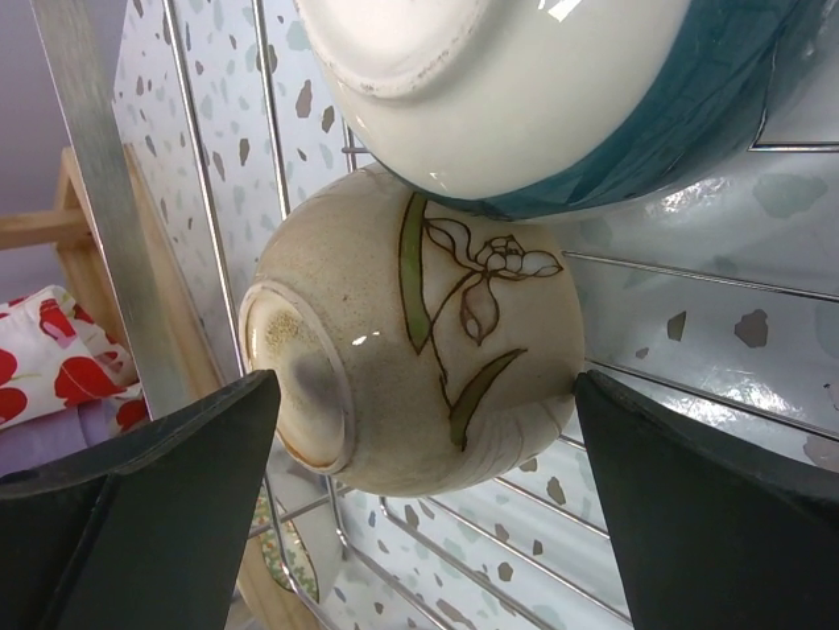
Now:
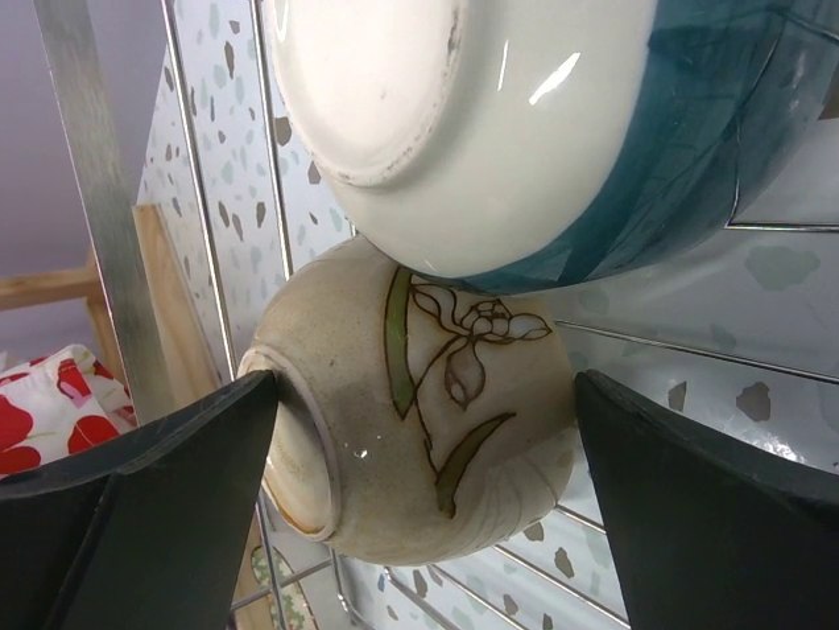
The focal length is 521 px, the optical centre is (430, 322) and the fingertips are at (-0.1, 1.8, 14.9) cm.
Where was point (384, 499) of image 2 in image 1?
[397, 433]
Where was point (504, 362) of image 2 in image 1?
[517, 298]
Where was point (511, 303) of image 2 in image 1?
[524, 238]
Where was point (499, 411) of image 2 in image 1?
[512, 347]
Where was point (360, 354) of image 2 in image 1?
[375, 289]
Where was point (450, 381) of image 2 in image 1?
[465, 316]
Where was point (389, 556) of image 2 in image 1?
[394, 488]
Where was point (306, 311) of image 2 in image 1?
[316, 245]
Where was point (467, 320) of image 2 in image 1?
[481, 256]
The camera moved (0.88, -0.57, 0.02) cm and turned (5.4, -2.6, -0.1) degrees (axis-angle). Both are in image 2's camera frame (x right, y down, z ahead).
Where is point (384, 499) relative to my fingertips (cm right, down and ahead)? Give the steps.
Match in image 1: (397, 433)
Lens distortion: small
Without the rotation = (397, 433) rotated by (-5.4, 2.6, 0.1) degrees = (420, 485)
Disparity in x = 420 - 384 = 36 px
Pixels from centre = 420 - 430 = -10 px
Depth = (focal length * move right - pixels from centre * move ahead) / disparity = (521 * 0.88 - (-10) * 0.02) / 36 = (458.48 - (-0.2)) / 36 = 458.68 / 36 = 12.7 cm
Right of the camera = (x - centre x) * depth / focal length = (384 - 430) * 12.7 / 521 = -1.1 cm
Down from the camera = (y - centre y) * depth / focal length = (499 - 322) * 12.7 / 521 = 4.3 cm
Offset = (right, down, depth) - fingertips = (-1.1, 4.3, 12.7) - (-0.1, 1.8, 14.9) = (-1.0, 2.5, -2.2) cm
Between the fingers? maybe
